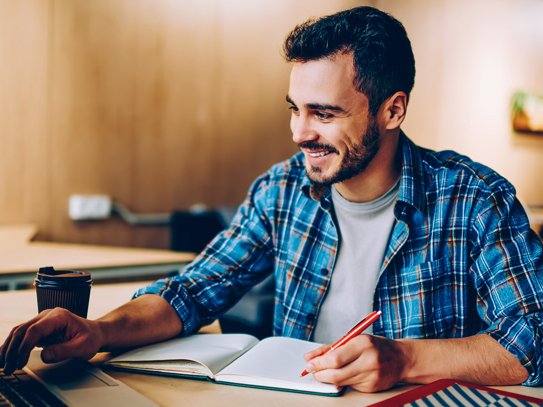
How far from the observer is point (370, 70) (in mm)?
1140

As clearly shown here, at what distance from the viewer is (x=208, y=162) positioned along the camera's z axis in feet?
11.2

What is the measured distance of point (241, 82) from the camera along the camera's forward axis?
3.52 m

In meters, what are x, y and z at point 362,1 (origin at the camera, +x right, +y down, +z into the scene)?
(0.74, -1.65, 4.23)

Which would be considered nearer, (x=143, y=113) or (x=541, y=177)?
(x=143, y=113)

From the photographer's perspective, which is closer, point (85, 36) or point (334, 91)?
point (334, 91)

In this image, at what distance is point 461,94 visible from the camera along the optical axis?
485 centimetres

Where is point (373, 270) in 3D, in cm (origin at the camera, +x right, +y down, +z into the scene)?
(24, 16, 120)

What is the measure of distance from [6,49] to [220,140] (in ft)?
4.56

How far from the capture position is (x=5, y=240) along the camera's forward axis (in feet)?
7.51

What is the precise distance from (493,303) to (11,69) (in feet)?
8.19

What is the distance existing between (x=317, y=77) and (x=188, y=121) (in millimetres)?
2297

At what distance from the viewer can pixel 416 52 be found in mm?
4371

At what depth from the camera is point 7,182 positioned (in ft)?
8.60

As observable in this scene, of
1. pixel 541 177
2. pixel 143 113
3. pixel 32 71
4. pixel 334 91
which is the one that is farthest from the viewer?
pixel 541 177

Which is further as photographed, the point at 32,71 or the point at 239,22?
the point at 239,22

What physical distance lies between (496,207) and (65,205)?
7.84ft

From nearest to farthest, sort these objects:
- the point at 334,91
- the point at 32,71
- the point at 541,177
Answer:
the point at 334,91 < the point at 32,71 < the point at 541,177

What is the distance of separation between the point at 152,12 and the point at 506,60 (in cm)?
372

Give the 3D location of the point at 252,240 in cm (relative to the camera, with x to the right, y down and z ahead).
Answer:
(-5, 9, 129)

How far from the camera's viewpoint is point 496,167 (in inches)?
206

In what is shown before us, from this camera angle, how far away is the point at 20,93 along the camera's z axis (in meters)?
2.61

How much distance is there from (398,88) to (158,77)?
2.25 metres
